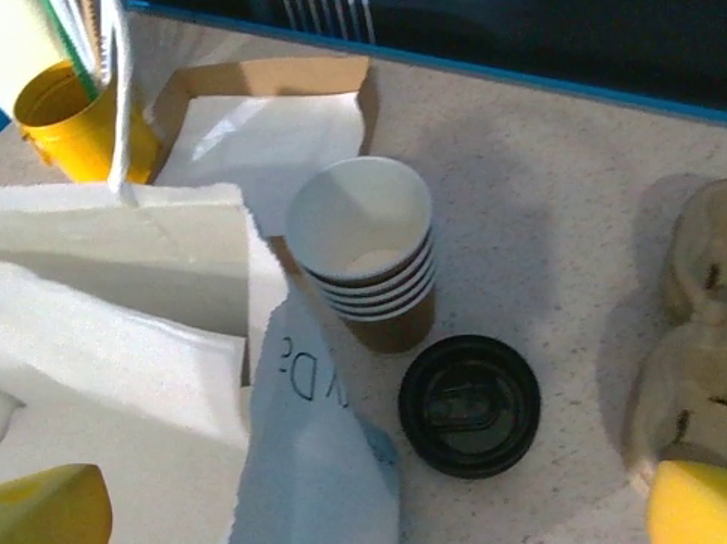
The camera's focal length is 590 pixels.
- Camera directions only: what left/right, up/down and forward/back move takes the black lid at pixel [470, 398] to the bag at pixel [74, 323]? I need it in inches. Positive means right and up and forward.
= [-7.1, 2.5, -6.5]
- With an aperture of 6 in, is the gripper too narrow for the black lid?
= Nope.
